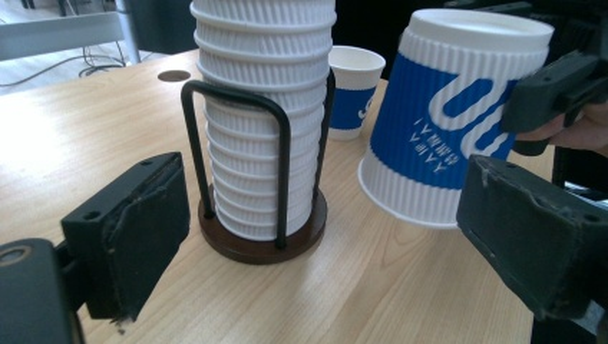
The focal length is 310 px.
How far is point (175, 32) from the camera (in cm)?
178.9
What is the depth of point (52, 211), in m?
0.252
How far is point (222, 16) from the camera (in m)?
0.144
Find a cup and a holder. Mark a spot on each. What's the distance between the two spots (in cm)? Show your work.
Cup: at (469, 50), depth ≈ 11.9 cm
Holder: at (245, 251), depth ≈ 22.4 cm
Offset across the image ≈ 14.8 cm
Depth offset = 22.4 − 11.9 = 10.5 cm
Straight-line distance = √(offset across the image² + depth offset²) = √(14.8² + 10.5²) = 18.1 cm
